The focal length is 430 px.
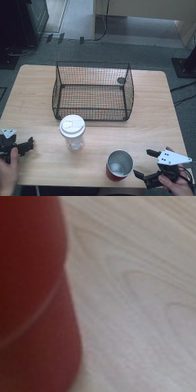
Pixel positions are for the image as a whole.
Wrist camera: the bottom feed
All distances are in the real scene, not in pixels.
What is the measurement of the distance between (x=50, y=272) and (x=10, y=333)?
0.024 m

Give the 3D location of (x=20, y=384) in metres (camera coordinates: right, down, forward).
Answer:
(-0.028, 0.033, 0.159)

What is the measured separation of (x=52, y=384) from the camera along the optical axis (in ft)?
0.569

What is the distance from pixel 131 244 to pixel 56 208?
4.08 inches

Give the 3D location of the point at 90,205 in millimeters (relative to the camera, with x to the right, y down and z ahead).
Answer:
(-5, -55, 264)

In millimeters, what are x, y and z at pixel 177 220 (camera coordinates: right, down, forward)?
(45, -42, 245)

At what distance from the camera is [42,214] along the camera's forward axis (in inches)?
5.07

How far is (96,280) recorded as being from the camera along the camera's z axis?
226mm

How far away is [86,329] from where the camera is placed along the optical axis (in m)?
0.208

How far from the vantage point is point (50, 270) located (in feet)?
0.462

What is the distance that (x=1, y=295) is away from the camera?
0.412 feet

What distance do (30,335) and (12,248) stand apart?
39 millimetres

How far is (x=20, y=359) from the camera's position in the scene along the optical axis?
150 mm

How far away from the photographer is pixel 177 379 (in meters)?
0.185

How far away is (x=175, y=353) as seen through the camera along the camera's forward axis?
0.632ft

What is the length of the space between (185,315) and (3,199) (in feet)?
0.393
